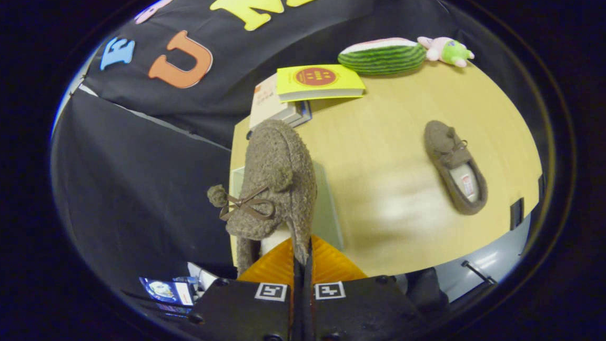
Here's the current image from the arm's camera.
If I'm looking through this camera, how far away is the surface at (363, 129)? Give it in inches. 17.5
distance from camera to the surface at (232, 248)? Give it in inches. 22.1
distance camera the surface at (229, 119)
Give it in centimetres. 84.3
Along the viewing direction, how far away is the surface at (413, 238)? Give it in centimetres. 27.5
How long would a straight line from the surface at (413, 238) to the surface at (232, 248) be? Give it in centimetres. 61.4
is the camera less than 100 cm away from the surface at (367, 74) Yep
